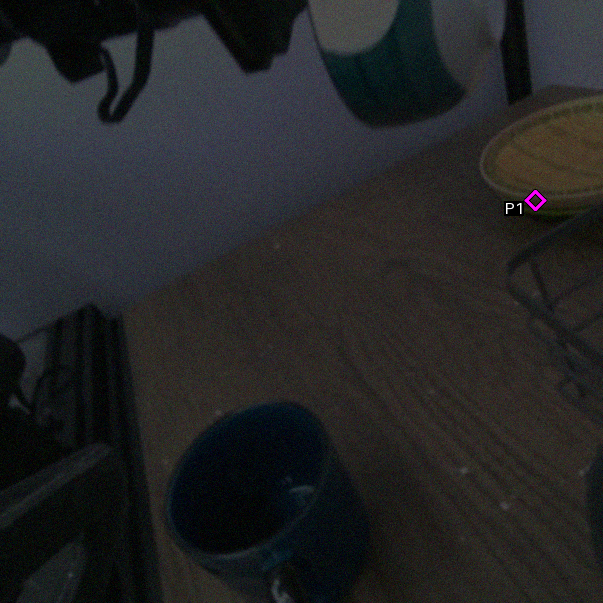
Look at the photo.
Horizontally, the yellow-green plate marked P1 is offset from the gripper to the right.
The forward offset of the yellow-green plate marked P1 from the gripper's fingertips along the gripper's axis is 376 mm.
